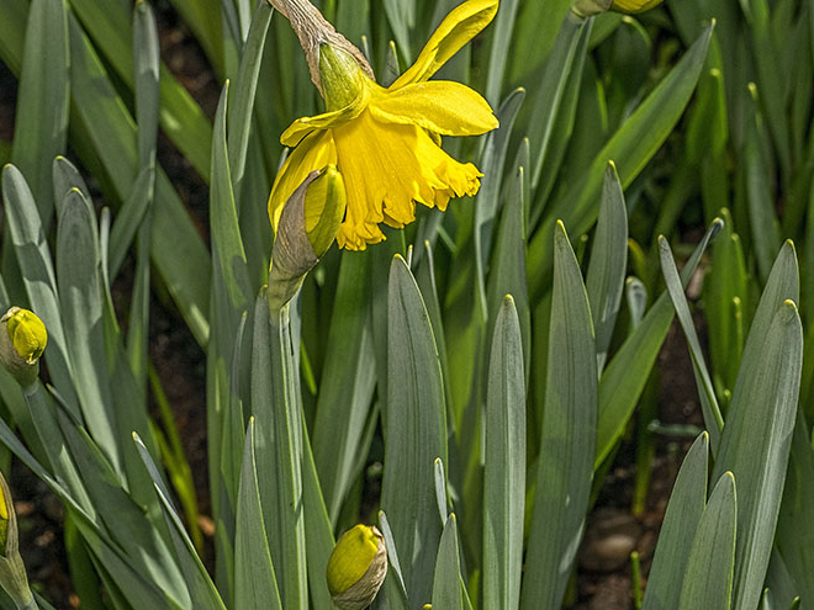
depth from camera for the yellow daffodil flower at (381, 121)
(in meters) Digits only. 0.450
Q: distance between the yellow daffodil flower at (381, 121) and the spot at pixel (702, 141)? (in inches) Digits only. 8.6
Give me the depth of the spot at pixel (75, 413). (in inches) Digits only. 21.0
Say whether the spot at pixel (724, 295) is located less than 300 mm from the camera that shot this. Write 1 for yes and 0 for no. 0
